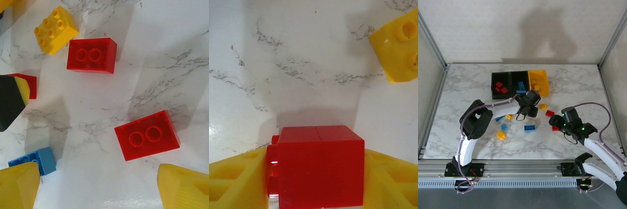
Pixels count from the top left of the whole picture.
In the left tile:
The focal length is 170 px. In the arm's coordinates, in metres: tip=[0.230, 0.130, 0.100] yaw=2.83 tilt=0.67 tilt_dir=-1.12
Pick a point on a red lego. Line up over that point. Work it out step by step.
Red lego: pixel (147, 135)
Spot straight below the gripper: (135, 149)
Offset right in the image ≈ 0.012 m
Offset up in the image ≈ 0.013 m
Image right, in the arm's axes = (cos(yaw), sin(yaw)) = (cos(2.83), sin(2.83)) = (-0.952, 0.307)
Image up, in the arm's axes = (-sin(yaw), cos(yaw)) = (-0.307, -0.952)
Move = offset right · image right + offset up · image up = 0.012 · (-0.952, 0.307) + 0.013 · (-0.307, -0.952) = (-0.015, -0.009) m
Goal = tip + move = (0.230, 0.130) + (-0.015, -0.009) = (0.215, 0.121) m
Distance to move = √((-0.015)² + (-0.009)²) = 0.017 m
Lined up to begin with (within 0.02 m)? 0.017 < 0.02, so yes
